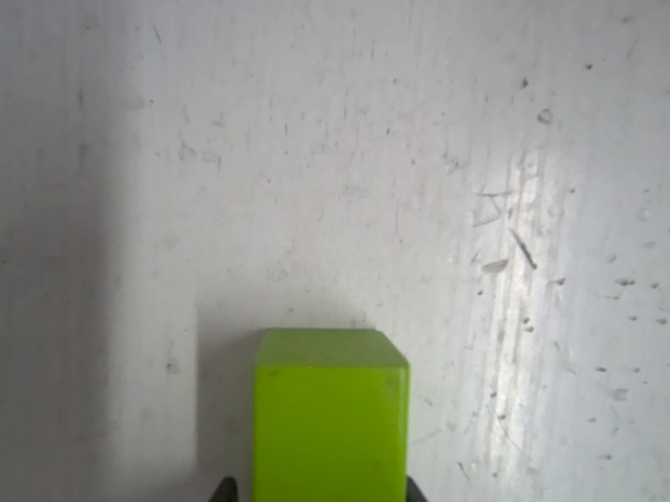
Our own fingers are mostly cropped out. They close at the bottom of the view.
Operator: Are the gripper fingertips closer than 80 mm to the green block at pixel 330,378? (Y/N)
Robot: Y
